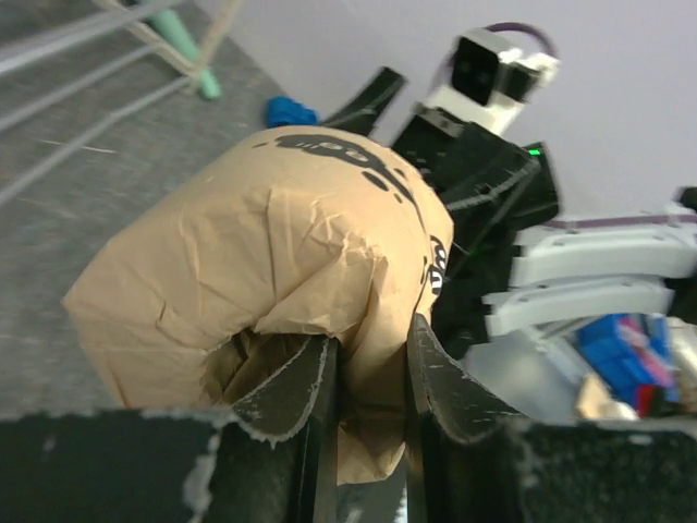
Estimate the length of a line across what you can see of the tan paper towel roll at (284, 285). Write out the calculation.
True span ≈ 7.4 cm
Edges: (123, 229), (409, 329)
Apparent span = sqrt((409 - 123)^2 + (329 - 229)^2) = 303 px
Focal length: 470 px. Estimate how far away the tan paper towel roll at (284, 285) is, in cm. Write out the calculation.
Depth = focal length * true span / apparent span = 470 * 7.4 / 303 = 11.5 cm
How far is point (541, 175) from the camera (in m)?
0.386
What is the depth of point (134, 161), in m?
0.523
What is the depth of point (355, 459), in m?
0.126
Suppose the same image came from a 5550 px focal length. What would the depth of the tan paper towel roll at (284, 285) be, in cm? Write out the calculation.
Depth = focal length * true span / apparent span = 5550 * 7.4 / 303 = 135.5 cm
